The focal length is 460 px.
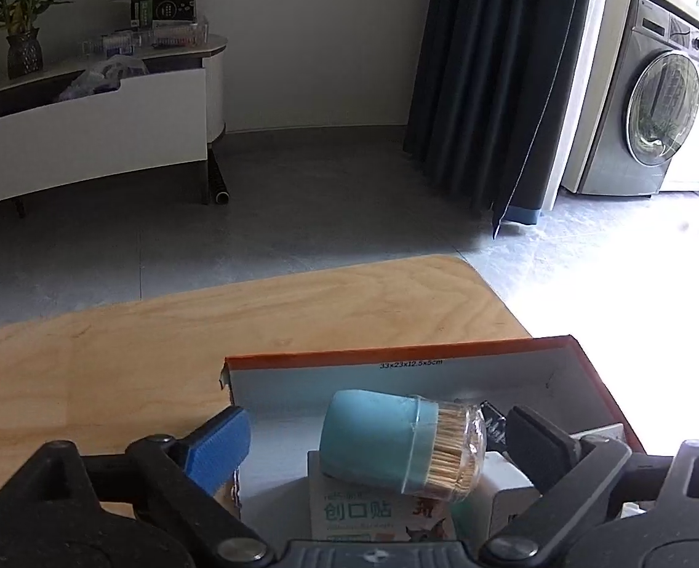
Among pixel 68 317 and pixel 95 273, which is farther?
pixel 95 273

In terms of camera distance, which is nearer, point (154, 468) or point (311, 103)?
point (154, 468)

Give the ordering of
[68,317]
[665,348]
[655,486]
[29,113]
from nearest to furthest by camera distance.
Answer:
[655,486] < [68,317] < [29,113] < [665,348]

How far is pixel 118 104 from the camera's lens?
0.844 meters

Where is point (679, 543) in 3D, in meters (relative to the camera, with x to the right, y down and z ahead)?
(0.051, 0.040, 0.049)

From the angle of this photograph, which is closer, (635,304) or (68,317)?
(68,317)

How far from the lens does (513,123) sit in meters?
1.099

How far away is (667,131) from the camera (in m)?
1.415

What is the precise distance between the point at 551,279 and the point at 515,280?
107 mm

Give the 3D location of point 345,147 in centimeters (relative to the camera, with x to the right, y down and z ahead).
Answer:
(-1.8, -48.1, 157.0)

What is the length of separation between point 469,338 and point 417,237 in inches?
33.48

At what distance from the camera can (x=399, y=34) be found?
4.479ft

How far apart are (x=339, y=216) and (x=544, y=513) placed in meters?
1.162

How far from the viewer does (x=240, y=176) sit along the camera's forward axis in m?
1.344

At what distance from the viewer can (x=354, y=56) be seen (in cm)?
138.5

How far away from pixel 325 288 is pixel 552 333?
72.7 cm

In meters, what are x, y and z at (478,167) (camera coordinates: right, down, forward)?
(0.364, -0.338, 1.250)

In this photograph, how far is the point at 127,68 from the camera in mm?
856

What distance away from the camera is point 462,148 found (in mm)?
1227

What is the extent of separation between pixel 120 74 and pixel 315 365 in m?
0.930

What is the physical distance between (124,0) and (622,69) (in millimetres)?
1535

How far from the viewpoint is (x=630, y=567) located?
1.84 inches

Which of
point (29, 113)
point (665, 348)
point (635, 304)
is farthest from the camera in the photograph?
point (635, 304)
